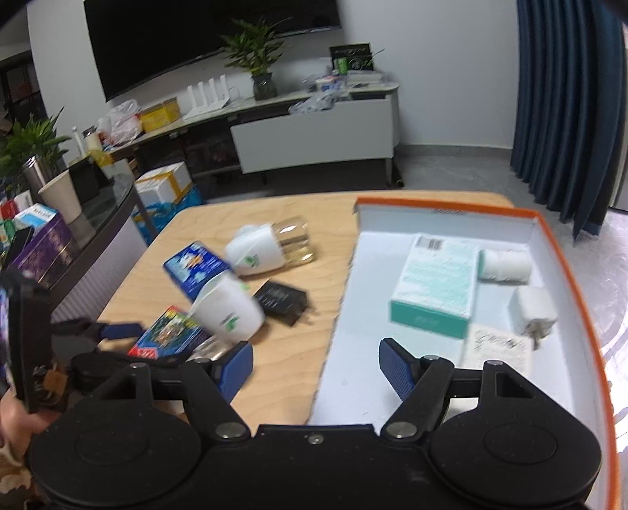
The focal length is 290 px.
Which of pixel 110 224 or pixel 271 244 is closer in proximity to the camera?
pixel 271 244

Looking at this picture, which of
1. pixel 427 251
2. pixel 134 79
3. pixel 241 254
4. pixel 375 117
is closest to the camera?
pixel 427 251

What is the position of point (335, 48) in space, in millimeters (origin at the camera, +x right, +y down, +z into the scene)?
(88, -1041, 1037)

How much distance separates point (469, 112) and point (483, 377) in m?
1.647

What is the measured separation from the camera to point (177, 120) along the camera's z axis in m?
1.237

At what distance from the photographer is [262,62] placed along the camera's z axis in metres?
0.984

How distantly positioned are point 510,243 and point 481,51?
1.391 m

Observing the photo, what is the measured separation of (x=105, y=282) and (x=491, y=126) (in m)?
1.796

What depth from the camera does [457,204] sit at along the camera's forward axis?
0.990ft

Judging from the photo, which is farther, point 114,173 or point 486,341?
point 114,173

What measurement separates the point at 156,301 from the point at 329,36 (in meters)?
1.407

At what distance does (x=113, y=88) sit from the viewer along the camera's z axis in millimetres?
1147

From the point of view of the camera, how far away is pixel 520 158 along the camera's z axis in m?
1.128

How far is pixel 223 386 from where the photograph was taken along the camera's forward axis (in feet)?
0.304

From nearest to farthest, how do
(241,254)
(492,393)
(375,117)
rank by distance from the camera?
(492,393) < (241,254) < (375,117)

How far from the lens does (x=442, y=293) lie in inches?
9.00

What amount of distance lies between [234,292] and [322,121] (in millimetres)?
932

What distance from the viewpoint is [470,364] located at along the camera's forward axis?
0.183 meters

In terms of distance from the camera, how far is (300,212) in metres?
0.426

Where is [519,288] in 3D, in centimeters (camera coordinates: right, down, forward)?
(18.7, 1.2, 22.2)

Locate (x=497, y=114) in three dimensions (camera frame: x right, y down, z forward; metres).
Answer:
(0.982, -0.877, 1.183)

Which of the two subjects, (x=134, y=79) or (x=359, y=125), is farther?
(x=134, y=79)

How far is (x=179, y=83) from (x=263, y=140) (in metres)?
0.776
